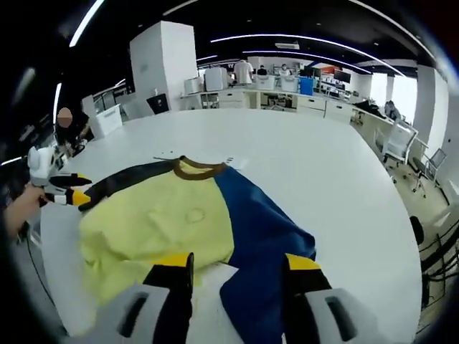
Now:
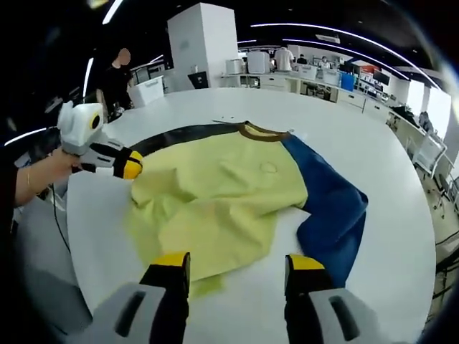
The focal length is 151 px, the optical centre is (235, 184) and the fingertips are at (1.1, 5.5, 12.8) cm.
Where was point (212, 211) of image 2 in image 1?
[136, 273]
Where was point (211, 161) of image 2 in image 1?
[141, 212]
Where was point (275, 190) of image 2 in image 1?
[199, 244]
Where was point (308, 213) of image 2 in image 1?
[234, 268]
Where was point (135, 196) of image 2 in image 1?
[83, 254]
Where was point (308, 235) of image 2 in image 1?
[230, 297]
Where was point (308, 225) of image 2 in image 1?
[232, 285]
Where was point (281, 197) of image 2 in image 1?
[204, 252]
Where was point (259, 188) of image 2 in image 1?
[182, 243]
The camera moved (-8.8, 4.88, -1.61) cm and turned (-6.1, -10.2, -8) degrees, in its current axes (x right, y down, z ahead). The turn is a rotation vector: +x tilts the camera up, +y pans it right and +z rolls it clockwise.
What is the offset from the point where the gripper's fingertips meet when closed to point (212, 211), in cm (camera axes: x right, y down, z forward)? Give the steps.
Same point in image 1: (136, 273)
Lens distortion: too large to triangulate
Depth by eye ≈ 19.4 cm
Right of the camera = (x - centre x) * depth / focal length = (212 - 235) * 19.4 / 151 = -3.0 cm
Down from the camera = (y - centre y) * depth / focal length = (211 - 184) * 19.4 / 151 = 3.5 cm
Offset = (right, down, depth) - fingertips = (-3.0, 3.5, 19.4) - (1.1, 5.5, 12.8) = (-4.1, -2.0, 6.6) cm
Between the fingers? no
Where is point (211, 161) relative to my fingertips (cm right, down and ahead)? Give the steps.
Same point in image 1: (141, 212)
Lens distortion: too large to triangulate
Depth by eye ≈ 29.9 cm
Right of the camera ≈ -4.9 cm
Down from the camera ≈ -4.6 cm
Offset = (right, down, depth) - fingertips = (-4.9, -4.6, 29.9) - (1.1, 5.5, 12.8) = (-6.0, -10.1, 17.1) cm
Between the fingers? no
